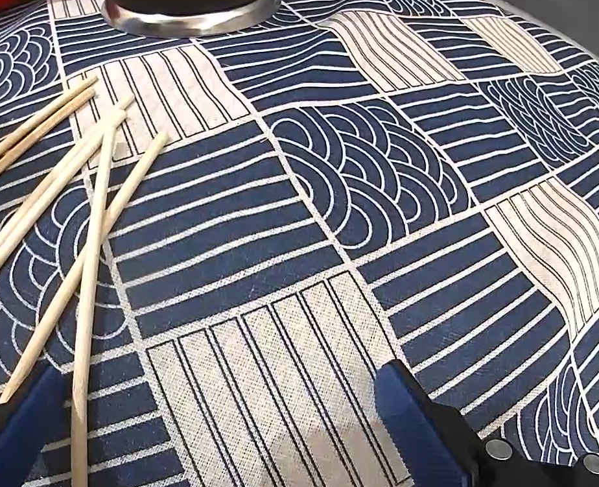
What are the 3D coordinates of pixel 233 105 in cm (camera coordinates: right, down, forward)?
(-2.8, -6.3, 17.3)

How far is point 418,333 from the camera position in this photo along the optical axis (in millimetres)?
132

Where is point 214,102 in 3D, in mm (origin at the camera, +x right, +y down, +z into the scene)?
(-37, -65, 173)

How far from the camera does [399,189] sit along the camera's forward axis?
6.43 inches

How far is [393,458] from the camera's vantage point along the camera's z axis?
110 mm

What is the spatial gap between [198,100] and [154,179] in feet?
0.166

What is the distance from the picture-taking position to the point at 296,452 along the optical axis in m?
0.107

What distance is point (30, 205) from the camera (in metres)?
0.128

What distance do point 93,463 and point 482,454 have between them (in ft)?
0.342

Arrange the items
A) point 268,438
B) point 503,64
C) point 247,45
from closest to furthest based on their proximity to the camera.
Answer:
point 268,438, point 247,45, point 503,64

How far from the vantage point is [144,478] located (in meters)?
0.095

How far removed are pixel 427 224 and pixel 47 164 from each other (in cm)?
16.0

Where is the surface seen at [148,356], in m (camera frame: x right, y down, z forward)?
(-0.046, 0.035, 0.113)

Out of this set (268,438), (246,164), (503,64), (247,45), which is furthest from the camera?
(503,64)

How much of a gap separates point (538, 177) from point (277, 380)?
0.572 ft

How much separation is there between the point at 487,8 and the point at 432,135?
235 millimetres

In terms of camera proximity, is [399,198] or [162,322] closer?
[162,322]

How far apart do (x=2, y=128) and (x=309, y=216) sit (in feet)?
0.502

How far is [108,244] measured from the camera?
0.129 metres

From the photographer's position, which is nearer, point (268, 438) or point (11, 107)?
point (268, 438)

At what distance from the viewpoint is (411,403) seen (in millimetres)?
92

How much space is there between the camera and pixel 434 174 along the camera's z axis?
172 millimetres

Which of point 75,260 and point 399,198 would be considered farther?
point 399,198
